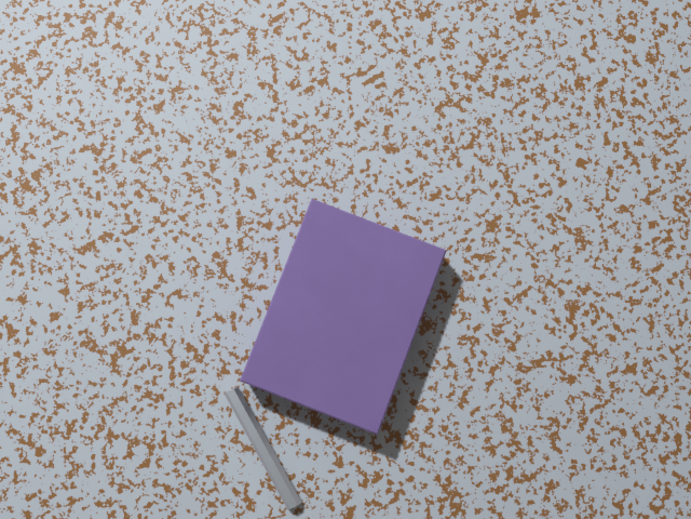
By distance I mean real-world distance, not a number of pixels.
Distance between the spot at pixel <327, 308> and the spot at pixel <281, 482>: 9.0 cm
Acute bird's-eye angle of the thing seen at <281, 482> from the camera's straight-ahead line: 33 deg
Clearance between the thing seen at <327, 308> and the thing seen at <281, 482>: 0.5 cm
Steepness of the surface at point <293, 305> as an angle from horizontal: 0 deg
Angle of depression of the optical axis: 84 deg
